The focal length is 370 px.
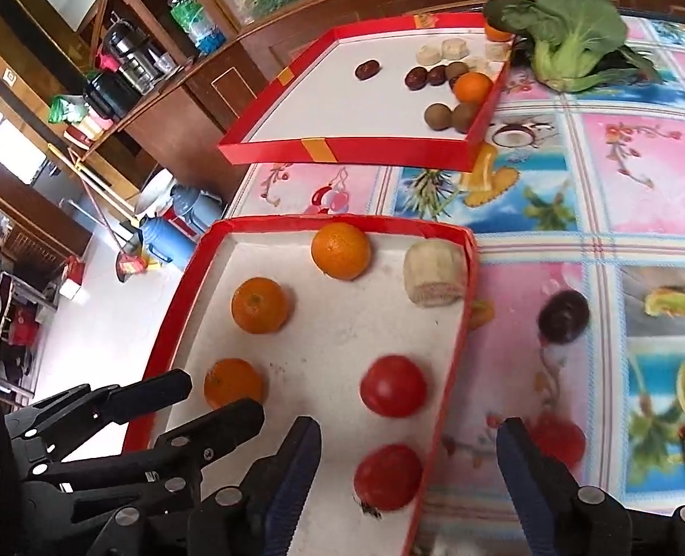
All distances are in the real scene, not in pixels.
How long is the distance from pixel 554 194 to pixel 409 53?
267mm

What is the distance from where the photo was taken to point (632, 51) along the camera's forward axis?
206 millimetres

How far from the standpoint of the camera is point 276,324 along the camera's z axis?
0.743ft

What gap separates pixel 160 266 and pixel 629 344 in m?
2.08

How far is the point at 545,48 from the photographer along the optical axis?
226mm

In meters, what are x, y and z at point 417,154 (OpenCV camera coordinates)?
(0.051, -0.091, 0.256)

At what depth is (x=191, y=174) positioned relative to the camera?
150.4cm

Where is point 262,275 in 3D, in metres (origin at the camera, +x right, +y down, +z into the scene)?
(-0.059, -0.003, 0.269)

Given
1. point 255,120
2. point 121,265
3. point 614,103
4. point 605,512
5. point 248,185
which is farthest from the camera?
point 121,265

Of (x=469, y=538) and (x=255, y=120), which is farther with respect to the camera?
(x=255, y=120)

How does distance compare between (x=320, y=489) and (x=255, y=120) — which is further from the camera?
(x=255, y=120)

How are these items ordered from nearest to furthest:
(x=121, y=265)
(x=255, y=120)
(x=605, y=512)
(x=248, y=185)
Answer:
(x=605, y=512), (x=248, y=185), (x=255, y=120), (x=121, y=265)

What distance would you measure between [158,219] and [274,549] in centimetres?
167.8

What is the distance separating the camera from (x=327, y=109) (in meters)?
0.36

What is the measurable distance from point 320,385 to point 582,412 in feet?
0.47

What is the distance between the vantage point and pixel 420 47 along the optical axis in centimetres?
36.5

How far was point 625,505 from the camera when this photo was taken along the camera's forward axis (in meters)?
0.11

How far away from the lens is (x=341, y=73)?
0.40 metres

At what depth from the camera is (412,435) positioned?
171 millimetres

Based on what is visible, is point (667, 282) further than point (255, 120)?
No

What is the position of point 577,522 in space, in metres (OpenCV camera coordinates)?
(0.050, 0.053, 0.055)

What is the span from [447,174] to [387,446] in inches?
7.52

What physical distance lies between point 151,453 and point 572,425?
6.64 inches
